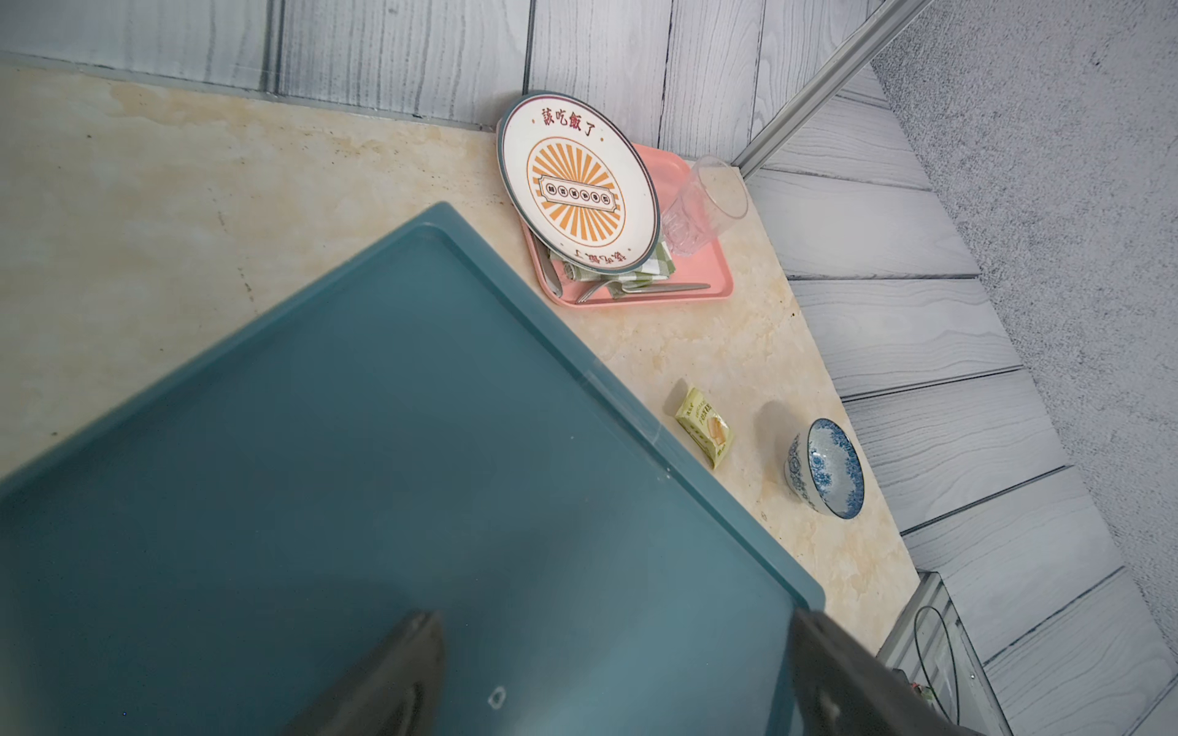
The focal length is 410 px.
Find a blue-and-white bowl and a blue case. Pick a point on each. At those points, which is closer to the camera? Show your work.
Blue-and-white bowl: at (836, 481), depth ≈ 53.8 cm
Blue case: at (537, 540), depth ≈ 11.5 cm
Comparison: 11.5 < 53.8
Closer: blue case
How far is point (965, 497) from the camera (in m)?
0.614
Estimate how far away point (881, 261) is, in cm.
62.6
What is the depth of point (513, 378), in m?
0.128
